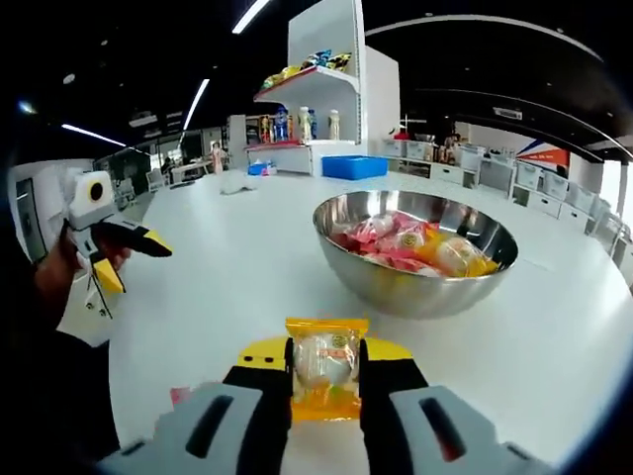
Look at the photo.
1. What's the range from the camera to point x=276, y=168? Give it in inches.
43.5 inches or so.
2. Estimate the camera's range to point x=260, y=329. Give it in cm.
The camera is 18.0 centimeters from point x=260, y=329.
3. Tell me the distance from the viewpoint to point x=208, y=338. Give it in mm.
Point x=208, y=338 sits about 162 millimeters away.
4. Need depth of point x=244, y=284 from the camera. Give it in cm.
Somewhere near 24.2 centimeters.
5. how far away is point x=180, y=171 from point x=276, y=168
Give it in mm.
About 5514 millimeters apart.
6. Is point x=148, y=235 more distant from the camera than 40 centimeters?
no
